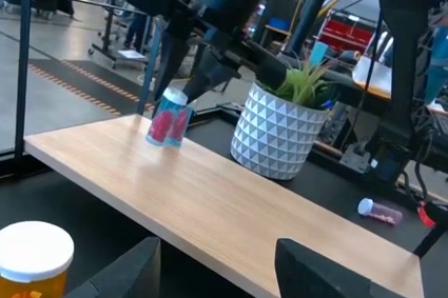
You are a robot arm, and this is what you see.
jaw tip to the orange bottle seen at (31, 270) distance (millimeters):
118
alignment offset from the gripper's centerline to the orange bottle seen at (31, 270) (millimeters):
93 to the left; 44 down
